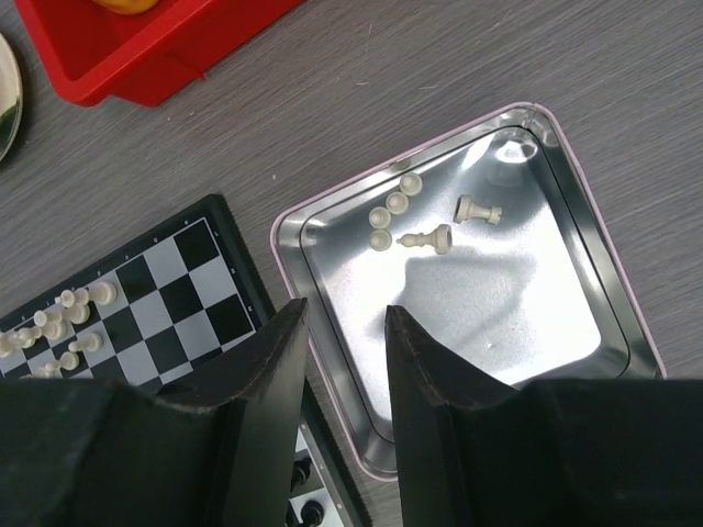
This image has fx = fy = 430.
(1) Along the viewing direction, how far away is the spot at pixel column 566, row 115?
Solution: Close to 28.0 centimeters.
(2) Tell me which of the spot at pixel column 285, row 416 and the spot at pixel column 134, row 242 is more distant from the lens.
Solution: The spot at pixel column 134, row 242 is further.
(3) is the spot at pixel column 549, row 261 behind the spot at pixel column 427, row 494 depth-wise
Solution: Yes
